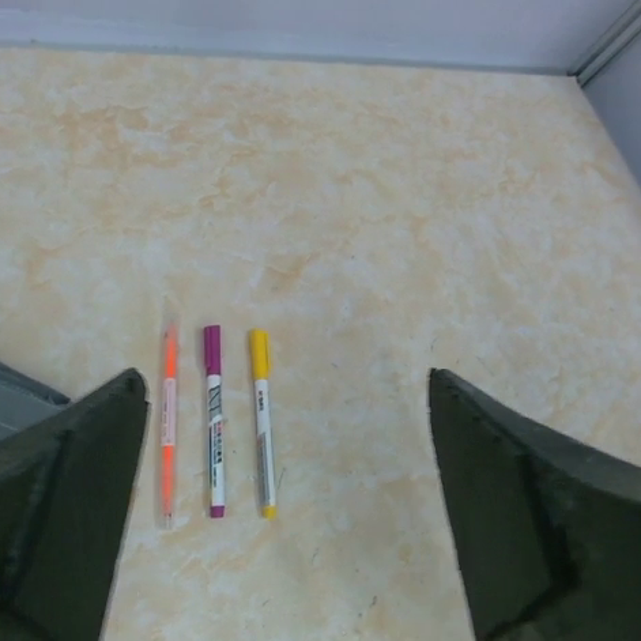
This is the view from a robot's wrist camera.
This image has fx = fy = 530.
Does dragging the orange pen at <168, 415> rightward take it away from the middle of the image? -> no
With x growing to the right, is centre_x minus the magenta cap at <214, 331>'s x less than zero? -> no
